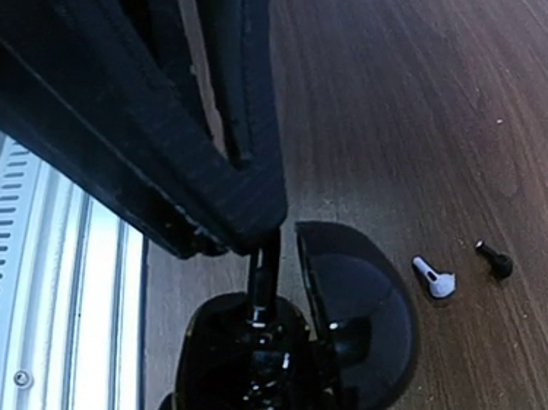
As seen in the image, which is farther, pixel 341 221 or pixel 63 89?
pixel 341 221

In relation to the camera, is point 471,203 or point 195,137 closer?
point 195,137

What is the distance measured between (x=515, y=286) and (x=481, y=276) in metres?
0.026

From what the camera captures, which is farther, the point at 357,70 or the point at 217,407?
the point at 357,70

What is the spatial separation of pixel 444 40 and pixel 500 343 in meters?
0.294

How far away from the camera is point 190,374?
3.07 inches

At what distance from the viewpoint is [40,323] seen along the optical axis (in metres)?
0.289

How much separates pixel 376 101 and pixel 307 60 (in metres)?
0.074

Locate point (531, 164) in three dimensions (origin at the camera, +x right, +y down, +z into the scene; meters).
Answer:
(0.210, -0.029, 0.367)

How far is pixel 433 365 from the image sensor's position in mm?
284

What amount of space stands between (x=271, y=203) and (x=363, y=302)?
25 mm

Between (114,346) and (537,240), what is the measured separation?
0.976 ft

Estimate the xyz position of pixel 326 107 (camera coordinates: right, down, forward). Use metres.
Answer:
(0.043, -0.078, 0.394)

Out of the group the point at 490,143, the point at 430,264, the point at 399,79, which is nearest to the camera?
the point at 430,264

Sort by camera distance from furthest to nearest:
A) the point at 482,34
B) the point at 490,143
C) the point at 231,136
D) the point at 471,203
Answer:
the point at 482,34
the point at 490,143
the point at 471,203
the point at 231,136

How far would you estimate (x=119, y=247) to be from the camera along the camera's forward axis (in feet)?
1.056

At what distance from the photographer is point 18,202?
13.29 inches

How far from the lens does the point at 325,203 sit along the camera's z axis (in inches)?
13.60

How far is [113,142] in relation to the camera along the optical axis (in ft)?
0.237

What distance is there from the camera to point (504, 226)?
1.100ft

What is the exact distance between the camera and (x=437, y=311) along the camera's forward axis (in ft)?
0.993

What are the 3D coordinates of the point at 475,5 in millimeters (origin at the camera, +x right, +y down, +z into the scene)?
(225, -213, 482)

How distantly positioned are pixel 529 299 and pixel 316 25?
310 millimetres
